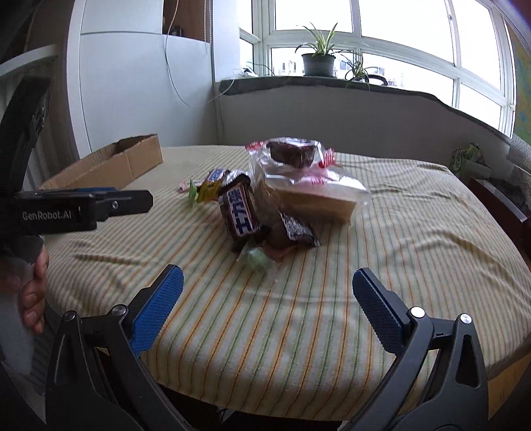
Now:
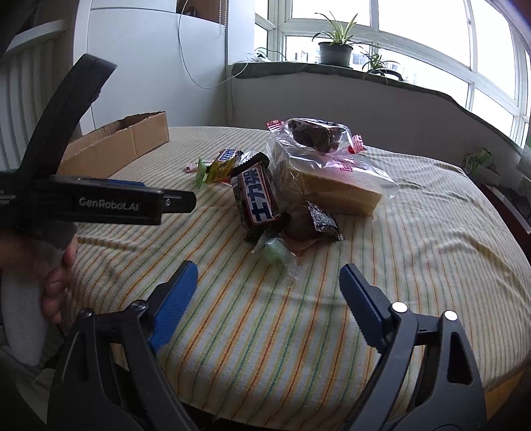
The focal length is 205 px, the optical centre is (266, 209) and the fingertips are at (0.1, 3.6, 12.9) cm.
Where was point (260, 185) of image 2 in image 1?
[242, 202]
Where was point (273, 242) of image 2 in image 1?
[255, 251]
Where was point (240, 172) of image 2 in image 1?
[225, 192]
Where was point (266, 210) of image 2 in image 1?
[247, 224]
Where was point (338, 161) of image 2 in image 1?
[311, 176]
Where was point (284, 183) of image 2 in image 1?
[263, 199]
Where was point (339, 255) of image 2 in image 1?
[315, 259]
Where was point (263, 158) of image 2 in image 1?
[244, 179]
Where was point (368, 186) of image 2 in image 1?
[341, 196]
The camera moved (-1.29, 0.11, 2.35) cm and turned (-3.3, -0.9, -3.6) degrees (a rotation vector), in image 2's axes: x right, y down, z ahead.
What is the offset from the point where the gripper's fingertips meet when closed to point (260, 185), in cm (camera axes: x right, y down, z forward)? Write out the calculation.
Same point in image 1: (242, 202)
Lens distortion: small
Corrected for the turn = (242, 202) rotated by (3.3, 0.9, 3.6) degrees = (246, 189)
Parallax in x = 246 - 260 = -14 px
Pixels from centre = 246 - 266 = -20 px
Depth = (focal length · move right - pixels from centre · move ahead) / parallax = (205 · (-1.29) - (-20) · 2.35) / (-14) = (-264.45 - (-47)) / (-14) = -217.45 / (-14) = 15.5 cm
Right of the camera = (x - centre x) · depth / focal length = (260 - 266) · 15.5 / 205 = -0.5 cm
Down from the camera = (y - centre y) · depth / focal length = (185 - 209) · 15.5 / 205 = -1.8 cm
Offset = (right, down, depth) - fingertips = (-0.5, -1.8, 15.5) - (0.1, 3.6, 12.9) = (-0.6, -5.4, 2.6) cm
Between the fingers? no
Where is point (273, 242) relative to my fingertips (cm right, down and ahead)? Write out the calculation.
Same point in image 1: (255, 251)
Lens distortion: small
Corrected for the turn = (255, 251) rotated by (3.3, 0.9, 3.6) degrees = (256, 238)
Parallax in x = 256 - 273 = -17 px
Pixels from centre = 256 - 266 = -10 px
Depth = (focal length · move right - pixels from centre · move ahead) / parallax = (205 · (-1.29) - (-10) · 2.35) / (-17) = (-264.45 - (-23.5)) / (-17) = -240.95 / (-17) = 14.2 cm
Right of the camera = (x - centre x) · depth / focal length = (273 - 266) · 14.2 / 205 = 0.5 cm
Down from the camera = (y - centre y) · depth / focal length = (242 - 209) · 14.2 / 205 = 2.3 cm
Offset = (right, down, depth) - fingertips = (0.5, 2.3, 14.2) - (0.1, 3.6, 12.9) = (0.4, -1.3, 1.3) cm
Between the fingers? maybe
